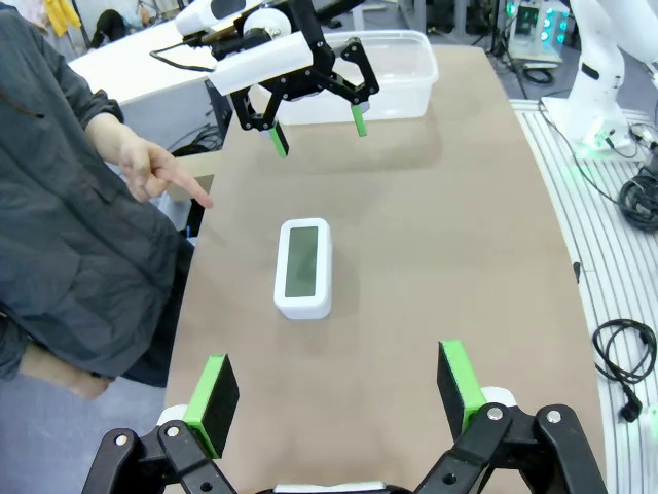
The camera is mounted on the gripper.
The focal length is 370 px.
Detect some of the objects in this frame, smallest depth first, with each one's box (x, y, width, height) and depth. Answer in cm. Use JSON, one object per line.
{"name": "black power cable", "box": [592, 319, 65, 103], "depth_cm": 44.3}
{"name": "white digital clock", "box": [273, 218, 59, 101], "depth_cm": 49.0}
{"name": "black power cable", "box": [618, 167, 40, 66], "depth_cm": 65.1}
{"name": "clear plastic bin", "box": [277, 30, 162, 95], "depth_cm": 72.4}
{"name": "black power cable", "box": [522, 67, 32, 18], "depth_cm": 208.3}

